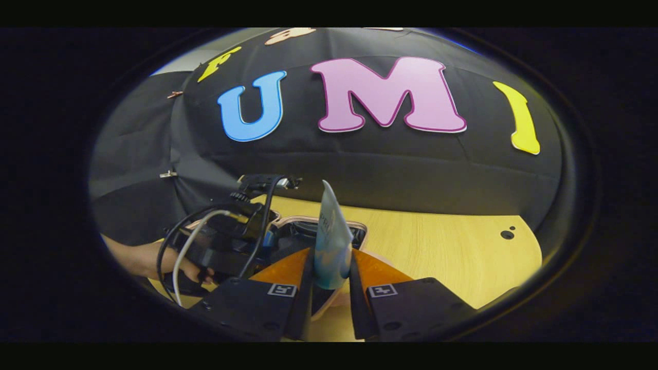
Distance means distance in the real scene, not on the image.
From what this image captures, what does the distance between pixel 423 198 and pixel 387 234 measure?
0.507 ft

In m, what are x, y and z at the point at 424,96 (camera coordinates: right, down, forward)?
(0.212, -0.236, 0.265)

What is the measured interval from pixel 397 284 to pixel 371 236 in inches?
13.11

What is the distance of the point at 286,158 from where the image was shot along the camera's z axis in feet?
1.650

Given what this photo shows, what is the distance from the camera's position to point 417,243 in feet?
1.079

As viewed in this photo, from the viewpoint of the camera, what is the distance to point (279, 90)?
0.389 metres

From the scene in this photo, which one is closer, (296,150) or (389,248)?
(389,248)

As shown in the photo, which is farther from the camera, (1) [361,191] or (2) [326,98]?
(1) [361,191]

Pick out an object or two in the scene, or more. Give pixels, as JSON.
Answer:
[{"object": "tube", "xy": [331, 246]}]

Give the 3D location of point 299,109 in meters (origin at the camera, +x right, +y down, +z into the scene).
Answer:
(-0.083, -0.251, 0.399)

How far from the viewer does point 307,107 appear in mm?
389

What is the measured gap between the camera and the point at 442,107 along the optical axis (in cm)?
25.8

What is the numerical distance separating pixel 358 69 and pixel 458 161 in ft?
1.157

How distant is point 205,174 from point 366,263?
2.546 feet

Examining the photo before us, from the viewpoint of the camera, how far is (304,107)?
0.391m

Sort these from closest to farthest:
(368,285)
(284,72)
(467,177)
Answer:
(368,285), (467,177), (284,72)

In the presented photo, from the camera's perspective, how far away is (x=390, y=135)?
0.348 meters

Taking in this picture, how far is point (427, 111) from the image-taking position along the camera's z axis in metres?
0.280
